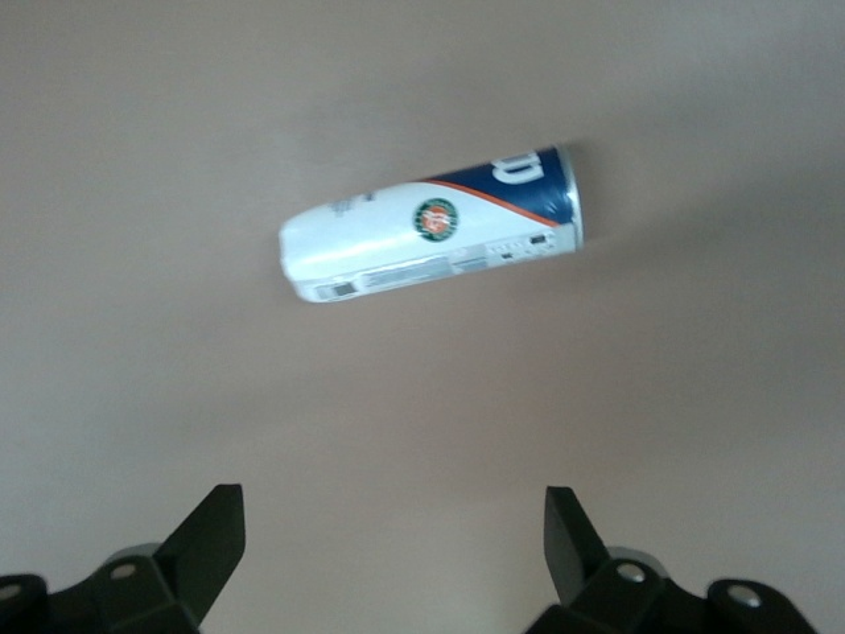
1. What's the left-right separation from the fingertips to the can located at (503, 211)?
6.0 cm to the right, approximately.
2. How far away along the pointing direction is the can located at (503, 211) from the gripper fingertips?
Close to 18.1 cm.
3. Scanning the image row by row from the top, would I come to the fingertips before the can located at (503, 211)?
No.
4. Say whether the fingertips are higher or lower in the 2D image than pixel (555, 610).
The fingertips are higher in the 2D image.
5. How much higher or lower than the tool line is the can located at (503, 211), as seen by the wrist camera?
Roughly 11.9 cm up.
